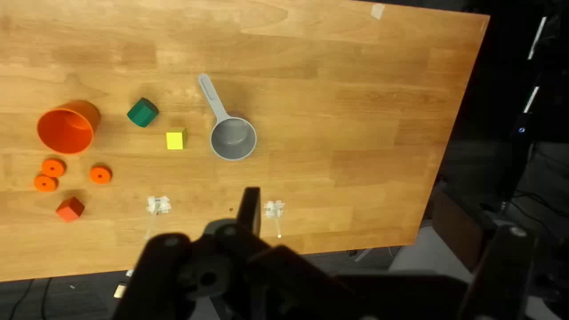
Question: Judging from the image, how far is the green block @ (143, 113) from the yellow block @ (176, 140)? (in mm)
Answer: 75

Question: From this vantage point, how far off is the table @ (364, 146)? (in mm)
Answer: 741

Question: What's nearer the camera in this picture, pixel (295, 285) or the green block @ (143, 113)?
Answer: pixel (295, 285)

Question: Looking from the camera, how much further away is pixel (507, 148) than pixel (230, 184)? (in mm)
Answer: 1044

